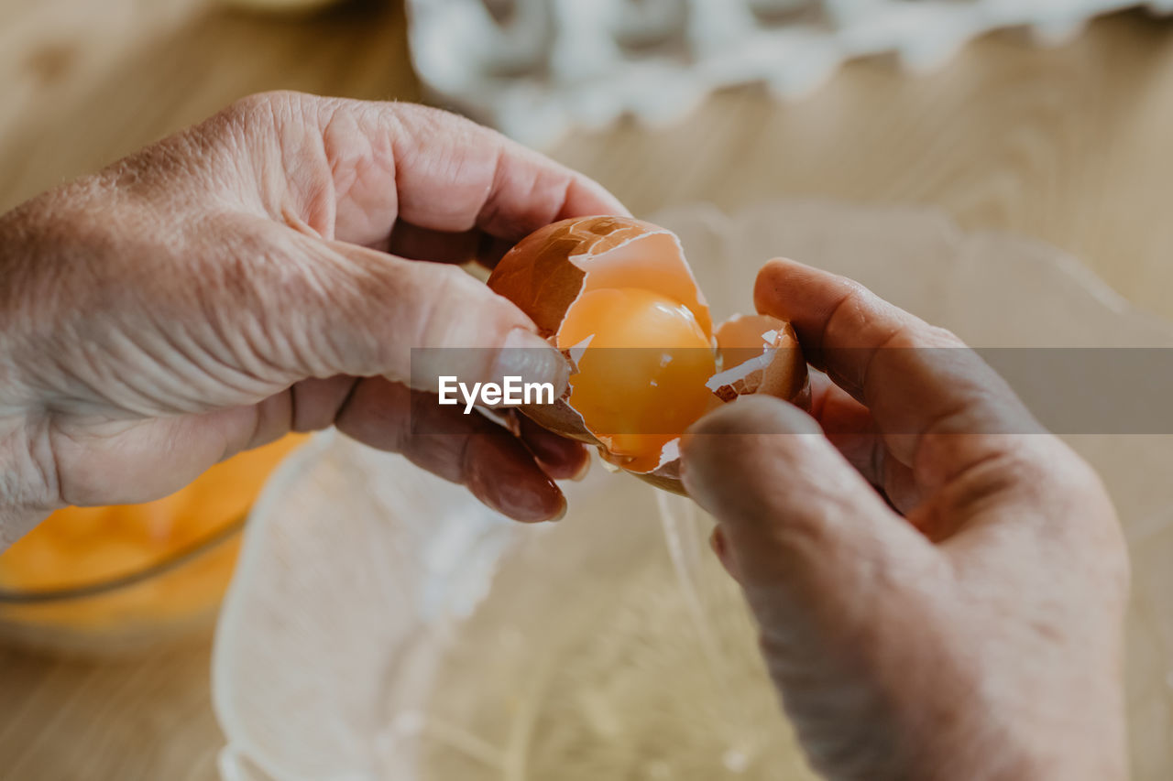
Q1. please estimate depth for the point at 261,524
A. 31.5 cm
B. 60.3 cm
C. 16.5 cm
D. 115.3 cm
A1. A

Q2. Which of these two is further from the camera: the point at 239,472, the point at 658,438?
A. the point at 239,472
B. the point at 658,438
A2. A

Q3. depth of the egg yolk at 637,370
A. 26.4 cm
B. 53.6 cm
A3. A

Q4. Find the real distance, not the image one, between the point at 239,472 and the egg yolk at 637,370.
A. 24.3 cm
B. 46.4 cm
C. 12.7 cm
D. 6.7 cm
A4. C

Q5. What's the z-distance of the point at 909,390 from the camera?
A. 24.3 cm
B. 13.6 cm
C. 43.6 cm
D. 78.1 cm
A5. A

